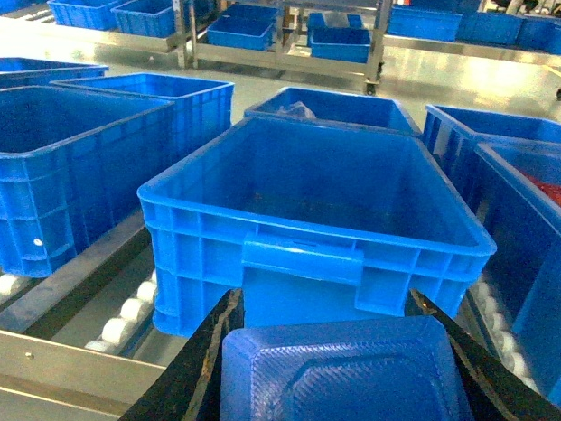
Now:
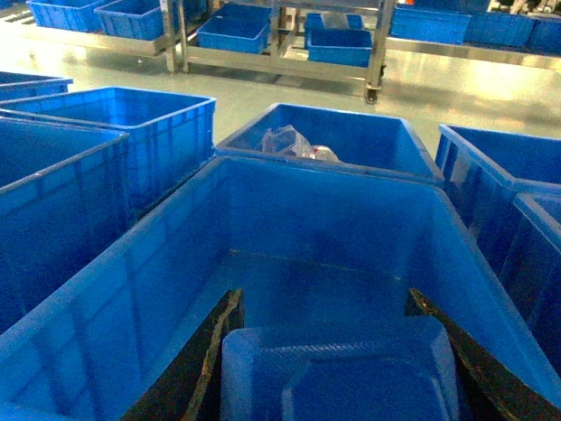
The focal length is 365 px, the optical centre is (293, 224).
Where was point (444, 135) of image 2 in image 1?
[429, 113]
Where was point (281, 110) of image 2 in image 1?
[291, 93]
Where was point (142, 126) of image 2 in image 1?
[182, 97]
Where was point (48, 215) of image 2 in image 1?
[125, 153]
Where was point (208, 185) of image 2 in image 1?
[243, 134]
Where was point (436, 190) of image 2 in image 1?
[416, 140]
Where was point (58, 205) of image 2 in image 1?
[131, 147]
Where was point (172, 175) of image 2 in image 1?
[200, 143]
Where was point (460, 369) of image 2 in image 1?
on the gripper
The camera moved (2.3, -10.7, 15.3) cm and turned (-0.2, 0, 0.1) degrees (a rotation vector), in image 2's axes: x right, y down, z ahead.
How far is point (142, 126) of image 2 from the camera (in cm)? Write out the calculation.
In image 1: (182, 97)
Lens distortion: small
With the camera's turn undone = (182, 97) rotated by (0.2, 0, -0.1) degrees = (182, 96)
Parallax in x = 182 - 142 = 40 px
Pixels from centre = 182 - 293 = -111 px
Depth = (focal length * move right - pixels from centre * move ahead) / parallax = (365 * 2.3 - (-111) * 15.3) / 40 = (839.5 - (-1698.3)) / 40 = 2537.8 / 40 = 63.4 cm
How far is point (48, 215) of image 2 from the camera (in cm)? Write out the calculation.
In image 1: (125, 153)
Lens distortion: small
With the camera's turn undone = (125, 153) rotated by (0.2, 0, -0.1) degrees = (125, 152)
Parallax in x = 125 - 48 = 77 px
Pixels from centre = 125 - 293 = -168 px
Depth = (focal length * move right - pixels from centre * move ahead) / parallax = (365 * 2.3 - (-168) * 15.3) / 77 = (839.5 - (-2570.4)) / 77 = 3409.9 / 77 = 44.3 cm
